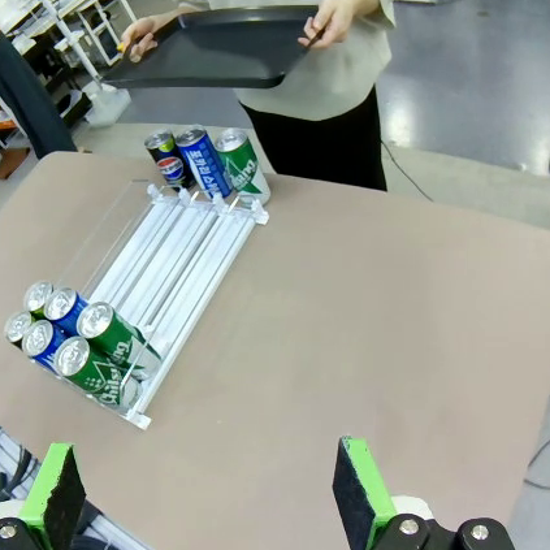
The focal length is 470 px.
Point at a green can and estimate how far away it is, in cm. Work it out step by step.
Position in the image: (235, 150)
Edge pixels: (227, 175), (258, 160)
Size in the image = √((258 − 227)² + (175 − 160)²) = 34 px
Real size ≈ 5.2 cm
Distance from the camera = focal length × real size ÷ size in the image = 470 × 5.2 ÷ 34 = 71.9 cm
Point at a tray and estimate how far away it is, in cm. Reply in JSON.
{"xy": [233, 48], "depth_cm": 68.0}
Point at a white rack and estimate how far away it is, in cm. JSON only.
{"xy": [167, 267], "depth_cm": 76.0}
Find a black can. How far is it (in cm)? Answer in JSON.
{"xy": [160, 143], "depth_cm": 76.4}
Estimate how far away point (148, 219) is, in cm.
83.7
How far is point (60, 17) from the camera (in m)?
2.418
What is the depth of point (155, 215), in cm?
83.7
